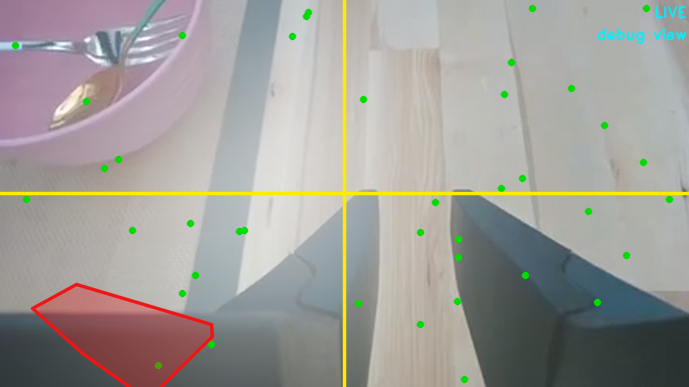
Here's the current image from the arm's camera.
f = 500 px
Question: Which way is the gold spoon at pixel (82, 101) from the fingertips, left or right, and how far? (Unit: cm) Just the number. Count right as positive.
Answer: -18.1

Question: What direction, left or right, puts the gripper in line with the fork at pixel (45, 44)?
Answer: left

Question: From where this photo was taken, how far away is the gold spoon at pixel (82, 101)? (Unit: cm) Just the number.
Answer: 29.3

